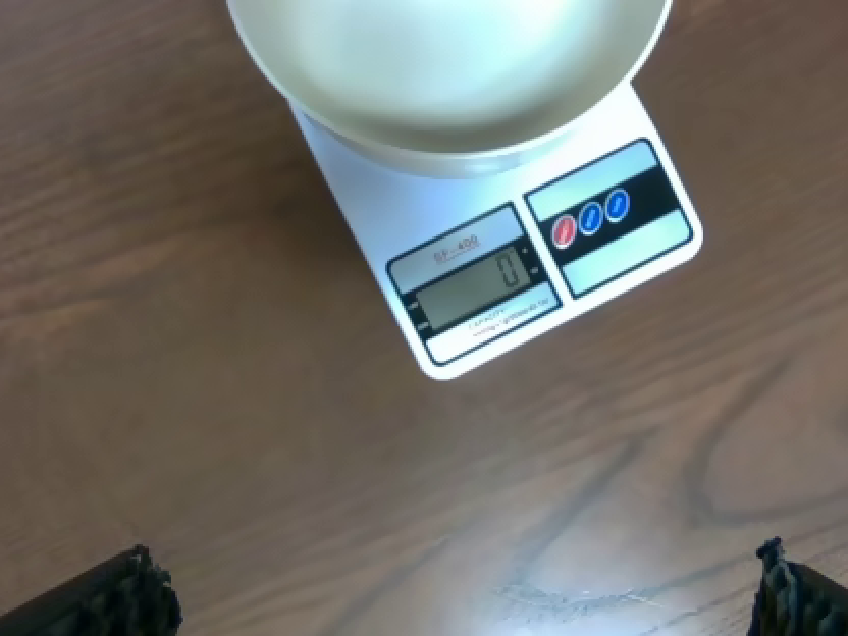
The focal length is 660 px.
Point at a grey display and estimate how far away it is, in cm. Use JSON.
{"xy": [494, 278], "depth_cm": 31.2}
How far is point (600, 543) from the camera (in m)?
0.319
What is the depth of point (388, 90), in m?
0.295
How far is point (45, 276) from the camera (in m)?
0.327
